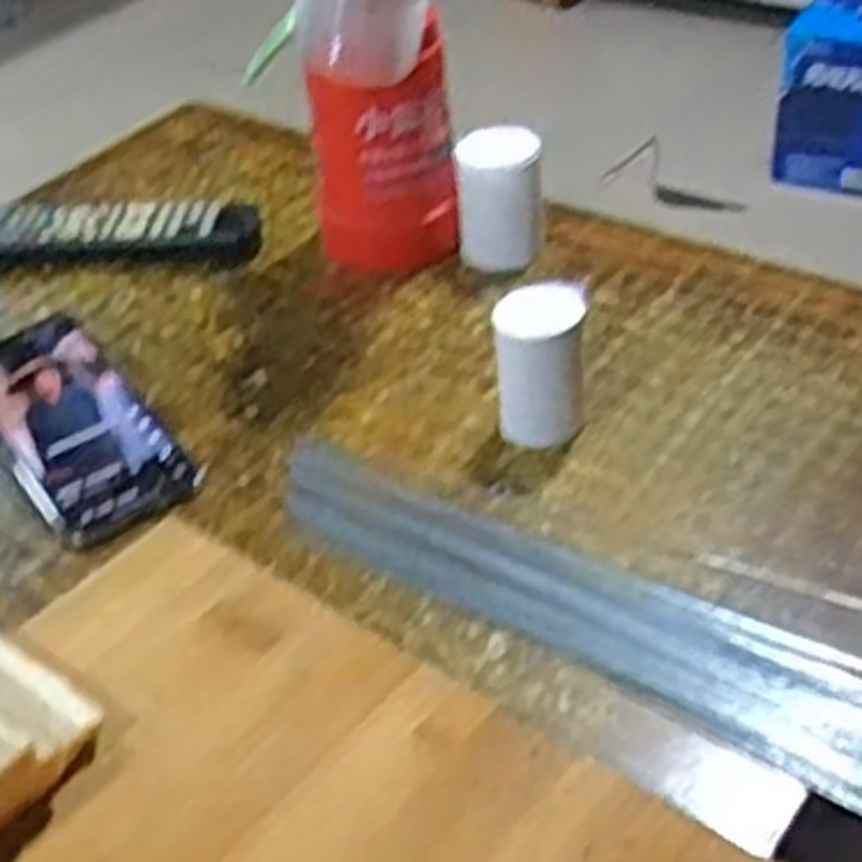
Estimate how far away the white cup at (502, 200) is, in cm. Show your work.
Opposite edges: (499, 125), (499, 276)
Actual size ≈ 9.5 cm
Size in the image = 276 - 125 = 151 px
Focal length ≈ 1300 px
Depth = focal length × actual size / size in the image = 1300 × 9.5 / 151 = 81.8 cm
